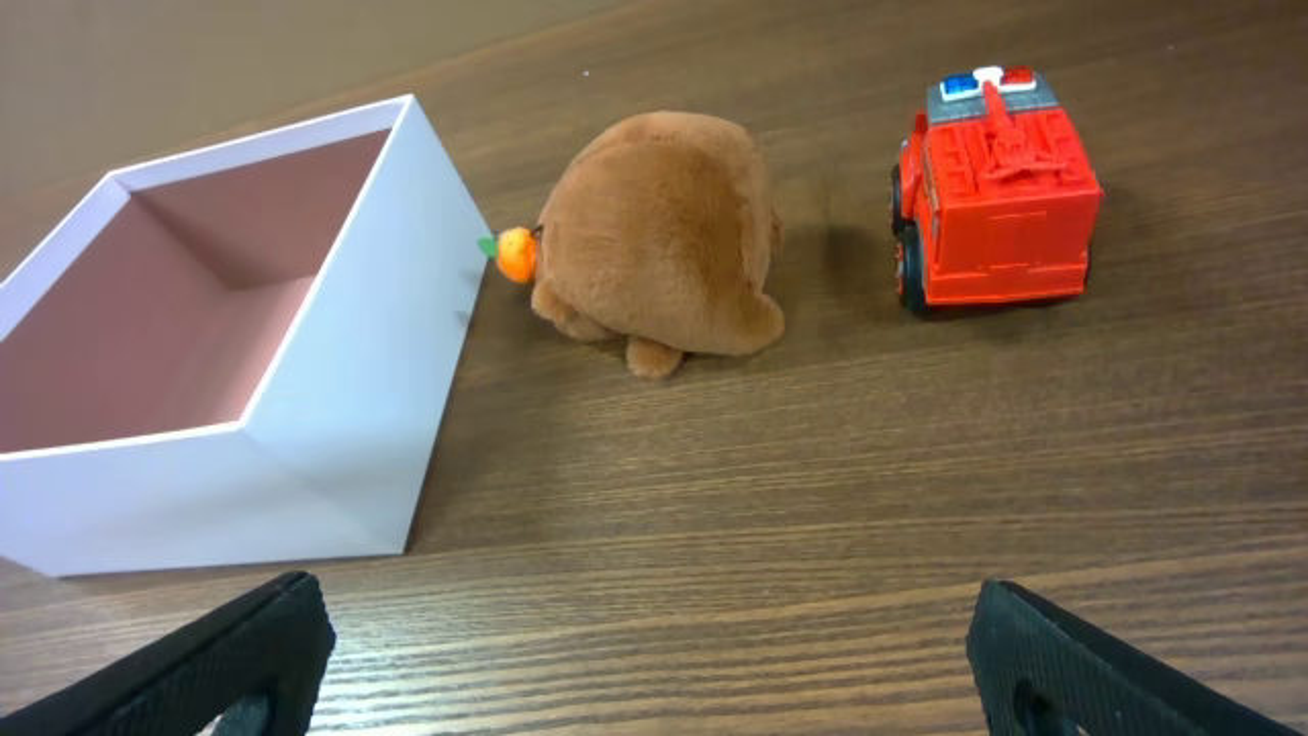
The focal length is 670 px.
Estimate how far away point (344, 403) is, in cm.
23.6
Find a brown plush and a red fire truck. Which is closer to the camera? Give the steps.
Brown plush: at (665, 242), depth ≈ 23.6 cm
Red fire truck: at (998, 193), depth ≈ 20.5 cm
Comparison: 20.5 < 23.6
Closer to the camera: red fire truck
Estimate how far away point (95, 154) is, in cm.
63.1
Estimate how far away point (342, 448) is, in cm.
23.3
